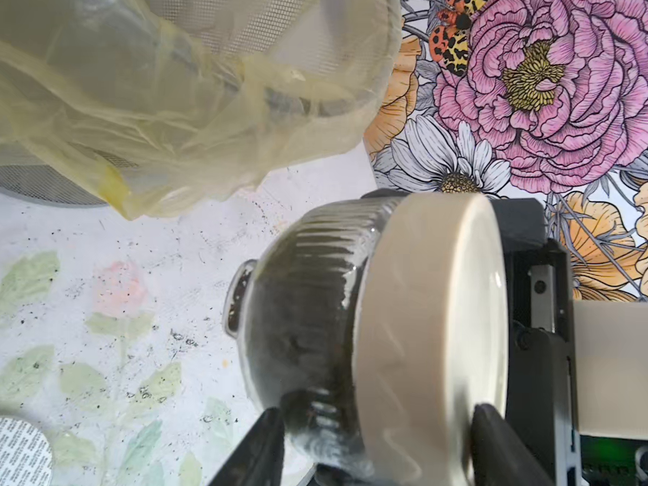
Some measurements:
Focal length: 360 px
(1) Say whether the spot at <92, 422> sits closer to the lens than the spot at <504, 461> does.
Solution: No.
(2) I'm trying to tell which is farther from the camera, the spot at <189, 389> or the spot at <488, 138>. Use a full sentence.
Solution: When the spot at <189, 389> and the spot at <488, 138> are compared by camera distance, the farther is the spot at <488, 138>.
(3) Say which is nearer to the lens: the spot at <553, 208> or the spot at <488, 381>. Use a full sentence.
Solution: The nearer to the camera, of the spot at <553, 208> and the spot at <488, 381>, is the spot at <488, 381>.
(4) Camera-to-spot at <5, 247> range? Use a full sentence.
Solution: Judging by eye, the spot at <5, 247> is 32.0 cm from the camera.
(5) The spot at <488, 138> and the spot at <488, 381>: distance? Use a full sentence.
Solution: The spot at <488, 138> and the spot at <488, 381> are 59.8 cm apart.
(6) If you measured straight from the spot at <5, 247> to the spot at <189, 389> with a ruler, what would you get? Use a full sentence.
Solution: The Euclidean distance from the spot at <5, 247> to the spot at <189, 389> measures 18.7 cm.
